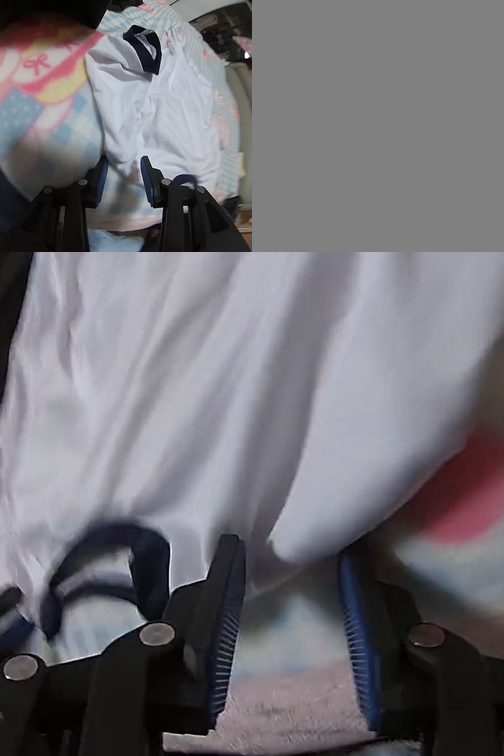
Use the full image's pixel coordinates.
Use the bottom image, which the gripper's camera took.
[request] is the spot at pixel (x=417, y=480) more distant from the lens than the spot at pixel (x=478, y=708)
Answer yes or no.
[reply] Yes.
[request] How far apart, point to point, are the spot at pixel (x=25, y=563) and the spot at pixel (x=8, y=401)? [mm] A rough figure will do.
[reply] The spot at pixel (x=8, y=401) lies at a distance from the spot at pixel (x=25, y=563) of about 180 millimeters.
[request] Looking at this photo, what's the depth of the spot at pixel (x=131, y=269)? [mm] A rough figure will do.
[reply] The distance between the camera and the spot at pixel (x=131, y=269) comes out to 257 millimeters.
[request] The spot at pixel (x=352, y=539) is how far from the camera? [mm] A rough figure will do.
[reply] The spot at pixel (x=352, y=539) appears at a camera distance of 114 millimeters.
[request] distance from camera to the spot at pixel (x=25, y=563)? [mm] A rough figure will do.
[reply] The image puts the spot at pixel (x=25, y=563) at a depth of 322 millimeters.
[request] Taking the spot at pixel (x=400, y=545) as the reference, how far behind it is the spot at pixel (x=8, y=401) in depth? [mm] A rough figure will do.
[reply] Measured from the camera, the spot at pixel (x=8, y=401) sits behind the spot at pixel (x=400, y=545) by 292 millimeters.
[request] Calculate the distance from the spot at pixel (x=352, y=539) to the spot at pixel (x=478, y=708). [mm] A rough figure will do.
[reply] Between the spot at pixel (x=352, y=539) and the spot at pixel (x=478, y=708), the distance is 60 millimeters.
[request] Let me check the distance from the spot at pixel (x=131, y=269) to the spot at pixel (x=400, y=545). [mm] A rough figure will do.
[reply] As the crow flies, the spot at pixel (x=131, y=269) to the spot at pixel (x=400, y=545) is 247 millimeters.
